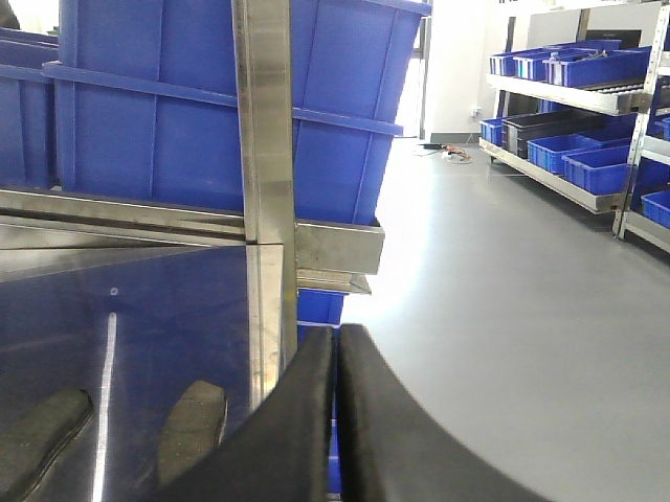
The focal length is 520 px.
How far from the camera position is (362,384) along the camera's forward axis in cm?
8.9

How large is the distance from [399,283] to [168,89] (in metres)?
2.00

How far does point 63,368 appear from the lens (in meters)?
0.41

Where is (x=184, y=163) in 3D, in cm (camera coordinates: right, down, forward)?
(-20.3, -9.9, 71.2)

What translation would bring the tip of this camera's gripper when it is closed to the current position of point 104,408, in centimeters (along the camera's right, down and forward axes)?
(-16.0, 9.1, 24.5)

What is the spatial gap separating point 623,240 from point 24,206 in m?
3.22

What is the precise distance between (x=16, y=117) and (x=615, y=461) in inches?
66.35

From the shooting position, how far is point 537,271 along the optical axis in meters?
2.69

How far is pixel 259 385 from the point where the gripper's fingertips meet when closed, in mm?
288

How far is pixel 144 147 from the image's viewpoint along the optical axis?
701 mm

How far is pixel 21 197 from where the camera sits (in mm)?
657

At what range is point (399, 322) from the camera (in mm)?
2213

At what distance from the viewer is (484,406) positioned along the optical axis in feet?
5.65

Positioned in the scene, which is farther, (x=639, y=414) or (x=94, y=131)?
(x=639, y=414)

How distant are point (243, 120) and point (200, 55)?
12.3cm

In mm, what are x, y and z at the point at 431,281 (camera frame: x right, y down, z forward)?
(490, 231, 2568)

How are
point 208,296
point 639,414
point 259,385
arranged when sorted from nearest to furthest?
point 259,385 < point 208,296 < point 639,414

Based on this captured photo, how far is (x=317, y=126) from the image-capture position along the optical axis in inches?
28.36

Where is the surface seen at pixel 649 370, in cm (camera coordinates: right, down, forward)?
(116.6, 49.9, 191.9)

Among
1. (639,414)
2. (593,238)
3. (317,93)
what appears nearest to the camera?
(317,93)

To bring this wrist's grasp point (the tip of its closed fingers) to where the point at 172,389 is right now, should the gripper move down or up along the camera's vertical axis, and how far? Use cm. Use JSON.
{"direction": "down", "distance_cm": 8.4}

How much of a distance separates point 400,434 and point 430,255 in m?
2.83

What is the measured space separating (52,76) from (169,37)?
0.493 feet

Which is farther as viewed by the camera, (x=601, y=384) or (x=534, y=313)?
(x=534, y=313)

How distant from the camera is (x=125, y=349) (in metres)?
0.43

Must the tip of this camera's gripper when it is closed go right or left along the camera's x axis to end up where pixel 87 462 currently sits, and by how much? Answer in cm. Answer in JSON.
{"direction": "left", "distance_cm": 14.9}

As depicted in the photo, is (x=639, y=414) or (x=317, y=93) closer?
(x=317, y=93)
